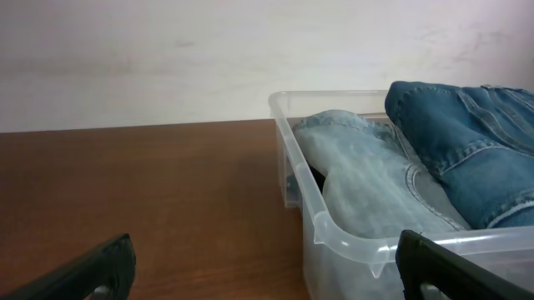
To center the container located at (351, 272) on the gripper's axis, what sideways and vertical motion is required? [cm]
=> Right by 5.5 centimeters and down by 7.5 centimeters.
